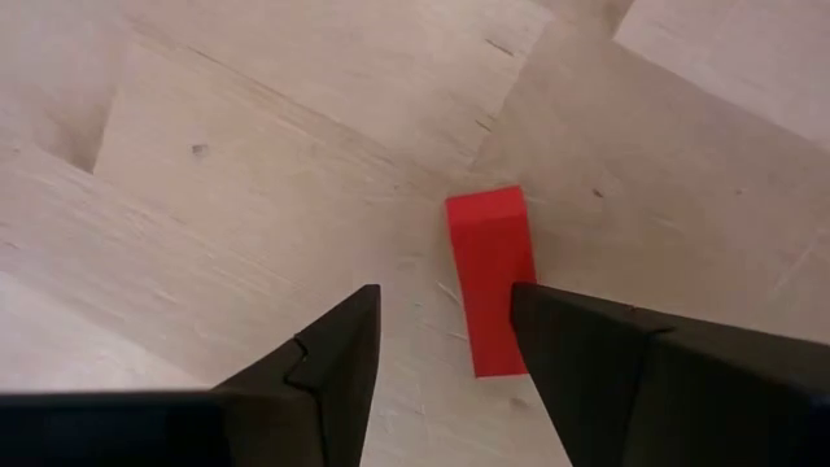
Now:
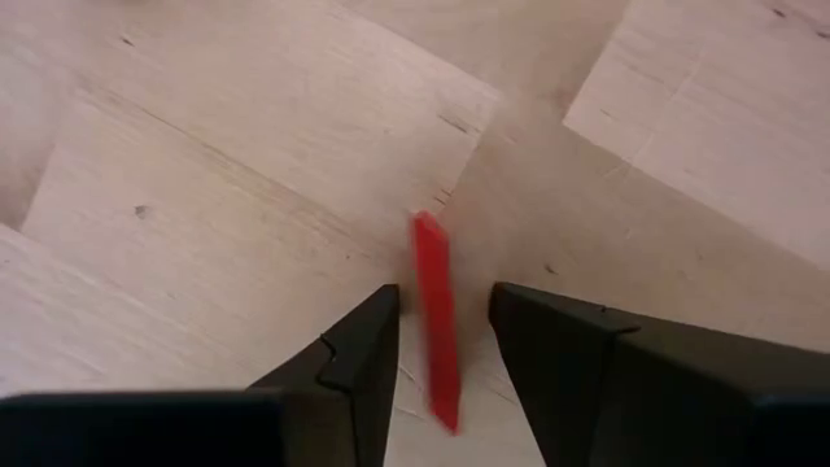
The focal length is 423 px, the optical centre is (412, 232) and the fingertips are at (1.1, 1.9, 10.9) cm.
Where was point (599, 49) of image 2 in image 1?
out of view
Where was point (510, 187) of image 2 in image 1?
[556, 109]
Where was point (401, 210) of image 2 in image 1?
[445, 136]
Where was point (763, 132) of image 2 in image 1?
out of view
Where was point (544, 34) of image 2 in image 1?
out of view
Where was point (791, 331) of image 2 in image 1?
out of view
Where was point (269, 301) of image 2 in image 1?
[321, 232]
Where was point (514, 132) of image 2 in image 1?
[561, 52]
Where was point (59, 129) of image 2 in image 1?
[119, 73]
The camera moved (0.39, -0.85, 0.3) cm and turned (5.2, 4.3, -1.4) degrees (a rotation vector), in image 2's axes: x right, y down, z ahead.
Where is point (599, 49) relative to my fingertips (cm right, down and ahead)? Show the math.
Same point in image 1: out of view, so can't triangulate
Estimated depth: about 9.8 cm
Right of the camera = (x - centre x) * depth / focal length = (599 - 412) * 9.8 / 423 = 4.3 cm
Down from the camera = (y - centre y) * depth / focal length = (49 - 232) * 9.8 / 423 = -4.2 cm
Offset = (right, down, depth) - fingertips = (4.3, -4.2, 9.8) - (1.1, 1.9, 10.9) = (3.2, -6.1, -1.1) cm
Between the fingers? no
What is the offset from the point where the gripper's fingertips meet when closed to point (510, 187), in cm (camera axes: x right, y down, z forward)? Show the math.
Same point in image 1: (556, 109)
Lens distortion: small
Corrected for the turn = (556, 109) rotated by (-5.2, -4.3, 1.4) degrees = (521, 155)
Shift in y = 155 - 187 = -32 px
Pixels from centre = 155 - 232 = -77 px
Depth = (focal length * move down - pixels from centre * move ahead) / shift = (423 * (-0.85) - (-77) * 0.3) / (-32) = (-359.55 - (-23.1)) / (-32) = -336.45 / (-32) = 10.5 cm
Right of the camera = (x - centre x) * depth / focal length = (510 - 412) * 10.5 / 423 = 2.4 cm
Down from the camera = (y - centre y) * depth / focal length = (187 - 232) * 10.5 / 423 = -1.1 cm
Offset = (right, down, depth) - fingertips = (2.4, -1.1, 10.5) - (1.1, 1.9, 10.9) = (1.3, -3.0, -0.4) cm
Between the fingers? no
